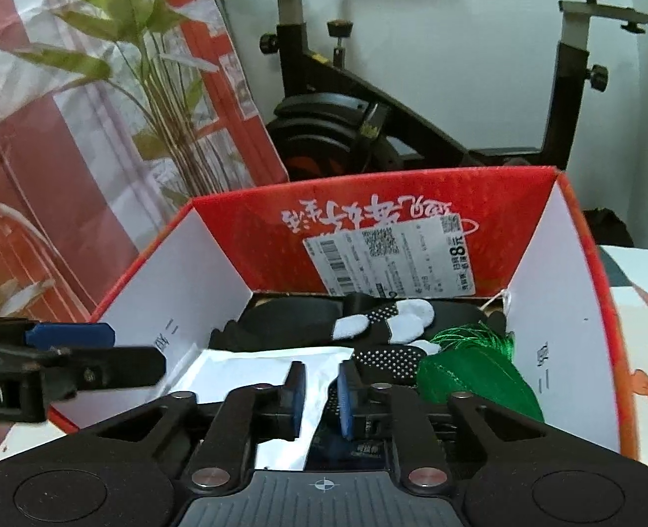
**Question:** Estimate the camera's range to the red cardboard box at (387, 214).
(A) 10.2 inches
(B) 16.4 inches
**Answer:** A

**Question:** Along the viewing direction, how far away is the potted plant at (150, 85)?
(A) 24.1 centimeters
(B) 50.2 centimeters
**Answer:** B

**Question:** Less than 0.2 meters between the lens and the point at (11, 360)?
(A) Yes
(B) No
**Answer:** A

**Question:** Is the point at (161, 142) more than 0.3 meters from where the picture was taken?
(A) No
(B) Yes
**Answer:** B

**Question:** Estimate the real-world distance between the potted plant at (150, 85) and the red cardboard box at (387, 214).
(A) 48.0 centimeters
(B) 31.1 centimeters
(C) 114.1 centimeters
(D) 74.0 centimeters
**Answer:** A

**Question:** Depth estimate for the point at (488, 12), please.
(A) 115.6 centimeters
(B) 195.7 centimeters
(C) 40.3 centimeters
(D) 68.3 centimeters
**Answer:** D

